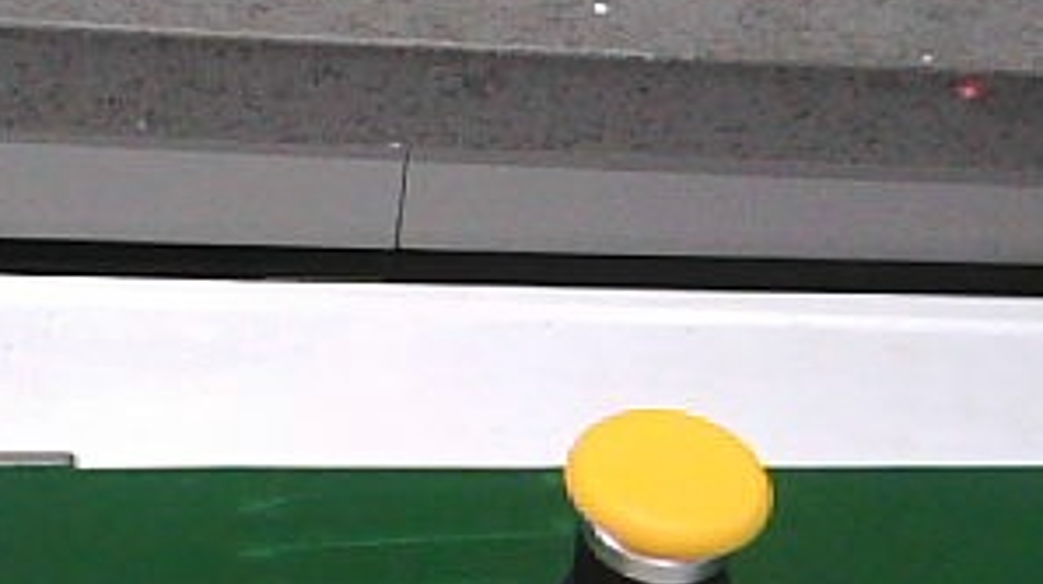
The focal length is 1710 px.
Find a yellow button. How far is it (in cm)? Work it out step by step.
Location: (666, 484)
Endpoints: (568, 484), (768, 484)
Apparent size = 768 - 568 = 200 px
True size ~ 3.6 cm
Distance = focal length * true size / apparent size = 1710 * 3.6 / 200 = 30.8 cm
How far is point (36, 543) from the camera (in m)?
0.396
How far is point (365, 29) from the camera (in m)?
0.558
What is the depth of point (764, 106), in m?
0.579
